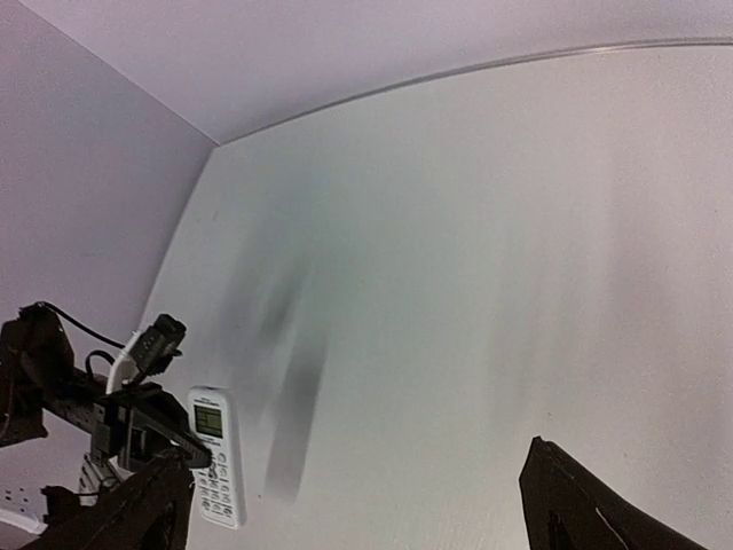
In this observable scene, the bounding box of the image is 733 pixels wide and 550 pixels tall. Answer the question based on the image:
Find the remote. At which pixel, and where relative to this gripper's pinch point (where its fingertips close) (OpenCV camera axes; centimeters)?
[214, 457], offset (-11.9, 10.0, 19.7)

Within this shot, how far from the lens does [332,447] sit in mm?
351

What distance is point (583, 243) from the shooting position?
0.946 ft

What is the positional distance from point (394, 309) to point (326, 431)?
0.136 metres

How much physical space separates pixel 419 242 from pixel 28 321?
386 millimetres

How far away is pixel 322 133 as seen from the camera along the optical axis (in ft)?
1.875

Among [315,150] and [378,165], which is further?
[315,150]

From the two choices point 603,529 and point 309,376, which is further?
point 309,376

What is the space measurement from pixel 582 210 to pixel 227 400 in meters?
0.335

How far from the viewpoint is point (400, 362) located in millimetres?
348

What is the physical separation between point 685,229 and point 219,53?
693mm

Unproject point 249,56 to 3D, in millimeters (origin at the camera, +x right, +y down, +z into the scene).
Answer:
(-182, -366, 572)

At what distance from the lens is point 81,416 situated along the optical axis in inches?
11.32

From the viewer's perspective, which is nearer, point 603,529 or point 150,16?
point 603,529

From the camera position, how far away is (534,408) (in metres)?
0.264

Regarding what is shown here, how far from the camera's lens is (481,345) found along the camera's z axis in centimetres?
31.0

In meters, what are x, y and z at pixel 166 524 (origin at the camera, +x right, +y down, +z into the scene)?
(-0.048, 0.063, 0.078)

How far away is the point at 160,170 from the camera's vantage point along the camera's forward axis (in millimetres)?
770
